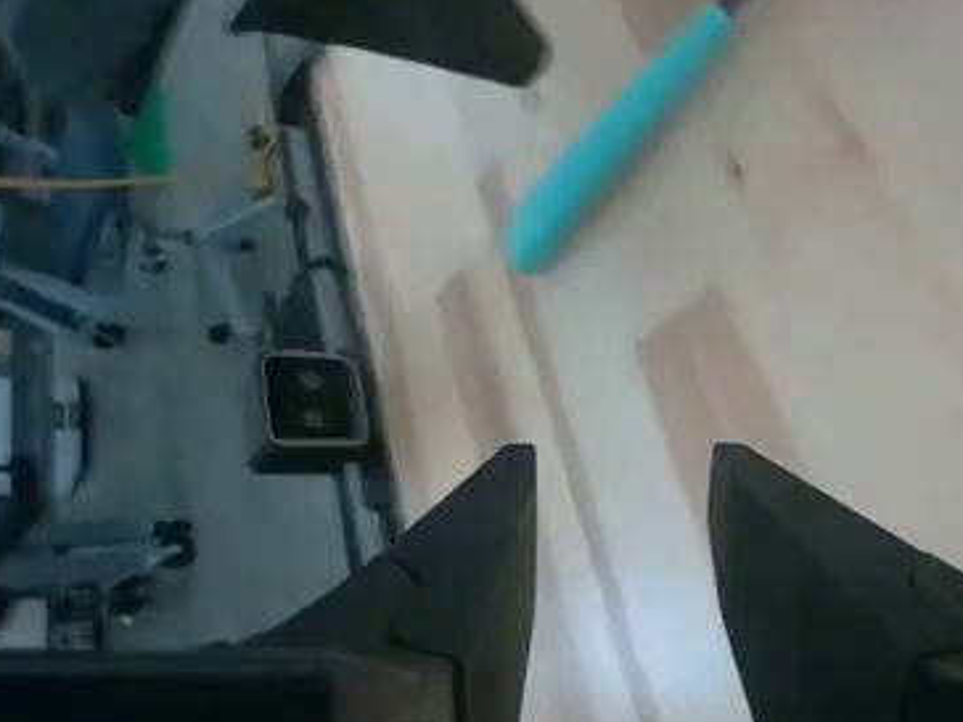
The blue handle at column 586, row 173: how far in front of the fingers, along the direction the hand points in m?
0.171
